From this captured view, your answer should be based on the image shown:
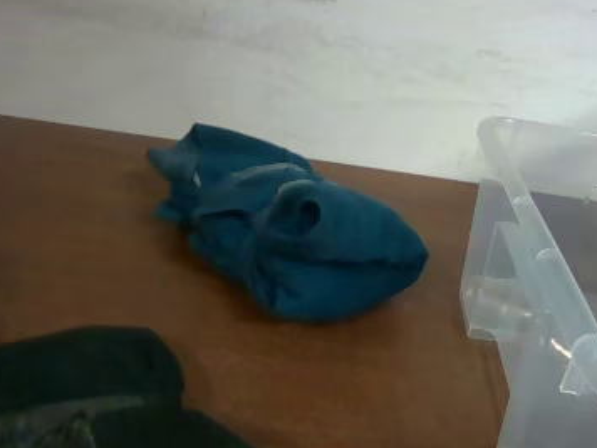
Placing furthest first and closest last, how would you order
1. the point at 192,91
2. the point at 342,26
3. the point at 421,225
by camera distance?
the point at 192,91 > the point at 342,26 > the point at 421,225

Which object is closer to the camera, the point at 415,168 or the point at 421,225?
the point at 421,225

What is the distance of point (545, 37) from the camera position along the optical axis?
54.0 centimetres

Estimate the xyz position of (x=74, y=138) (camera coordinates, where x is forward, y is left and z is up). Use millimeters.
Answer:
(625, 239, 92)

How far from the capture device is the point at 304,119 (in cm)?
61.6

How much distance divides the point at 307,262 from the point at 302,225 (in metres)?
0.025

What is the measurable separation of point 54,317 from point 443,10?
0.445m

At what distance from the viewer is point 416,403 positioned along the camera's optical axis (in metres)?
0.323

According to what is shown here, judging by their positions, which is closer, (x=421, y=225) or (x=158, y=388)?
(x=158, y=388)

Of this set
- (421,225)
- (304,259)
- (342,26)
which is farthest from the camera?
(342,26)

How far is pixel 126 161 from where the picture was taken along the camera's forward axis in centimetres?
58.3

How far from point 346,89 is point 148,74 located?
0.214 metres

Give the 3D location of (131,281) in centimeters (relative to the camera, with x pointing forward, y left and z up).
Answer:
(41.1, 11.9, -4.2)

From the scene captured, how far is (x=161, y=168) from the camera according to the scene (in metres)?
0.476

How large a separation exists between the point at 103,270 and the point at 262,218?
131 millimetres

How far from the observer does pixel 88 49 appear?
2.008ft

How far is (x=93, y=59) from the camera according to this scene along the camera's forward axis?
617 mm

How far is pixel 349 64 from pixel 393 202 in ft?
0.506

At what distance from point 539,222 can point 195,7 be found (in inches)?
17.72

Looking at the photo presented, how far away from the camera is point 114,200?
0.511 meters

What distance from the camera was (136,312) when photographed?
0.379 metres

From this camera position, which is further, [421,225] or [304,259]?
[421,225]

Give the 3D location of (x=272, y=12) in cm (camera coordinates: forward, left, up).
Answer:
(56.8, 2.5, 21.5)
